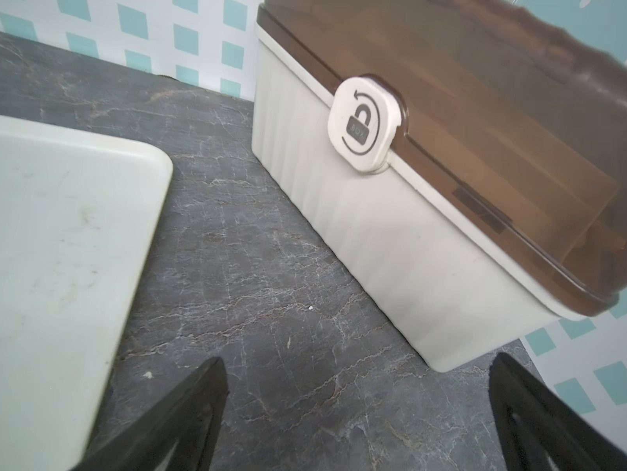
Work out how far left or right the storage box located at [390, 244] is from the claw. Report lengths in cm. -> right: 2.7 cm
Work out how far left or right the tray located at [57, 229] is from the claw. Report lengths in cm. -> left: 21.6 cm
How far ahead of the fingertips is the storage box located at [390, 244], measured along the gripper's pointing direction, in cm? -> approx. 11.2 cm
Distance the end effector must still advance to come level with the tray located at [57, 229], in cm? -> approx. 10.5 cm
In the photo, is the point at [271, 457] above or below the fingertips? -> below
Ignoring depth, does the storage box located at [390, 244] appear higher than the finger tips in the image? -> yes
